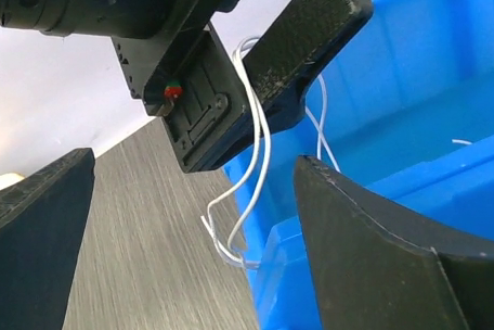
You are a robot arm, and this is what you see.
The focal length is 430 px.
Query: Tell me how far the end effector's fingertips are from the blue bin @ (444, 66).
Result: Roughly 26.4 centimeters.
